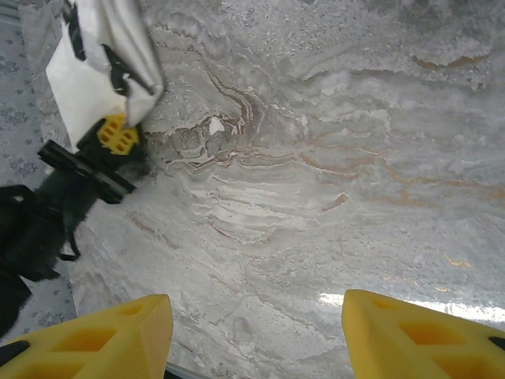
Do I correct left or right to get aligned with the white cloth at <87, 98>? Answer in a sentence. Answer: For alignment with the white cloth at <87, 98>, the direction of travel is left.
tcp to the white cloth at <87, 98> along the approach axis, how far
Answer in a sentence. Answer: Depth-wise, along the approach, the white cloth at <87, 98> lies in front of the fingers by 36.2 centimetres.
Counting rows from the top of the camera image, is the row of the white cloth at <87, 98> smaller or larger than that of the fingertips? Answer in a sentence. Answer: The row number is smaller for the white cloth at <87, 98>.
